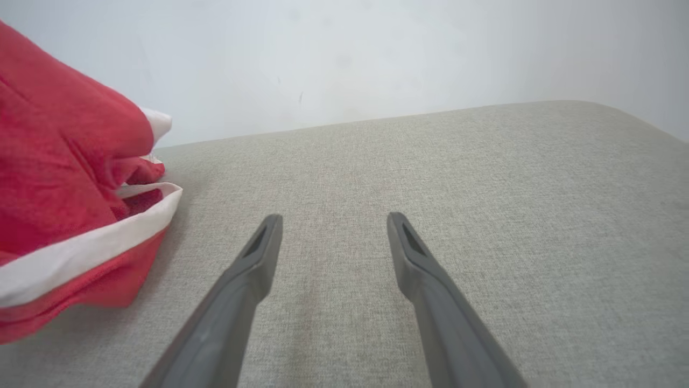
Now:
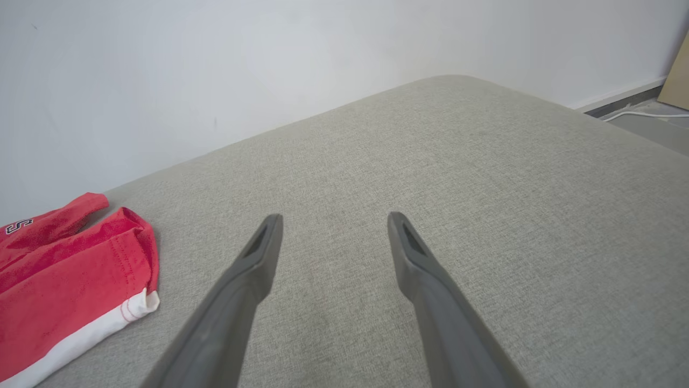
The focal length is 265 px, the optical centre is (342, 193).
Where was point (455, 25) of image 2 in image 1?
[611, 37]
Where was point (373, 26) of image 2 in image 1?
[510, 19]
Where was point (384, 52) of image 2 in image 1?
[512, 52]
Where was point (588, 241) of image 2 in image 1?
out of view
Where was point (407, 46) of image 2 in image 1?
[543, 50]
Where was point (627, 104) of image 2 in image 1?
out of view
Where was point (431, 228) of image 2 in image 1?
[628, 350]
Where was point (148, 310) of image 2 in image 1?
hidden
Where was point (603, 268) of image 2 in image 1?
out of view
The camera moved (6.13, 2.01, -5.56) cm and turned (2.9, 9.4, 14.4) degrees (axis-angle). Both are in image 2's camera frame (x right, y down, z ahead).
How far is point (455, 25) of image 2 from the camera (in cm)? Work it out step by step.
Same point in image 1: (611, 37)
Lens distortion: too large to triangulate
Depth by eye ≈ 53.5 cm
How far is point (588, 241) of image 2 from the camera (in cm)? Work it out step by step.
Same point in image 1: out of view, so can't triangulate
Depth by eye ≈ 15.3 cm
